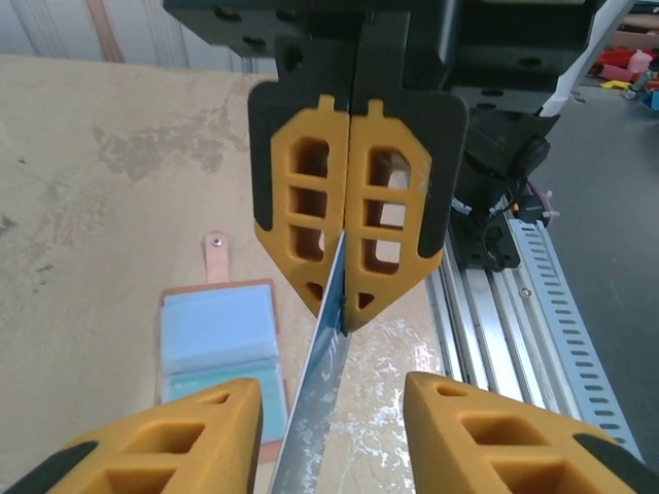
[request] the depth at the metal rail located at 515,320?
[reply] About 401 mm
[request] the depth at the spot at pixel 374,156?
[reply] About 98 mm
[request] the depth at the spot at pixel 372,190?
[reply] About 99 mm
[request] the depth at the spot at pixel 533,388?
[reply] About 361 mm
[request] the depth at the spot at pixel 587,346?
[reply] About 391 mm
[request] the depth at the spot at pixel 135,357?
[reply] About 341 mm
